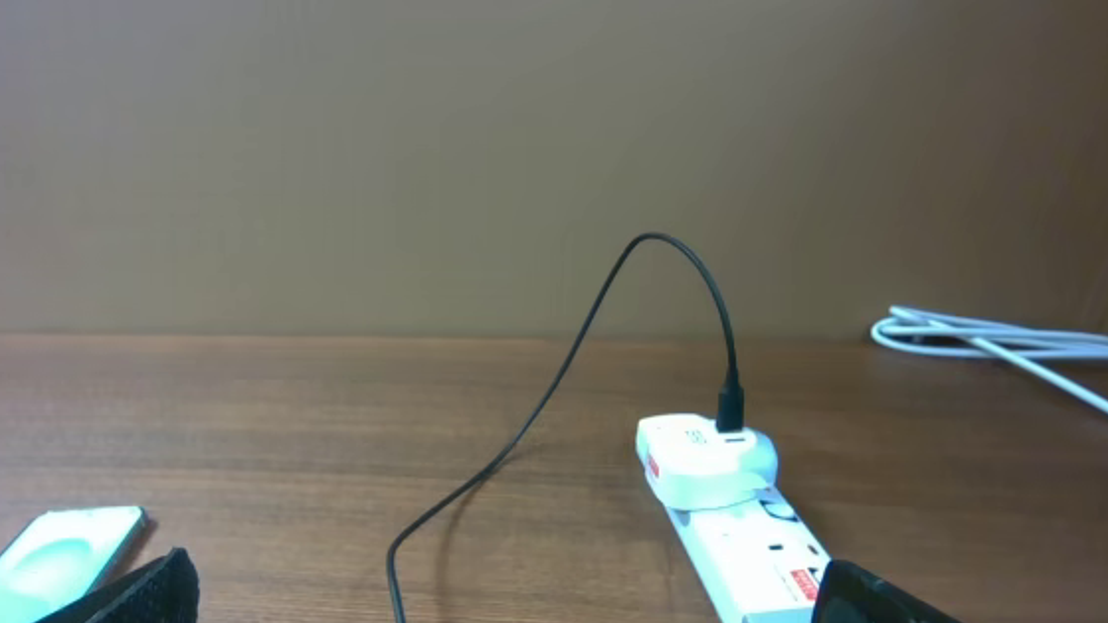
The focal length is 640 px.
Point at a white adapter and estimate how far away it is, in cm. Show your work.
Location: (756, 552)
Edge pixels: (700, 579), (804, 525)
Size in the image = sqrt((804 - 700)**2 + (579 - 525)**2) = 117 px
Actual size ~ 6.5 cm
Distance from the camera = focal length * actual size / size in the image = 640 * 6.5 / 117 = 35.6 cm
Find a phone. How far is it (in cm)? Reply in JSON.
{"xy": [58, 560], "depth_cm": 36.1}
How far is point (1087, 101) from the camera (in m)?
0.530
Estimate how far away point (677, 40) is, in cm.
52.9
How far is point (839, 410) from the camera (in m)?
0.510
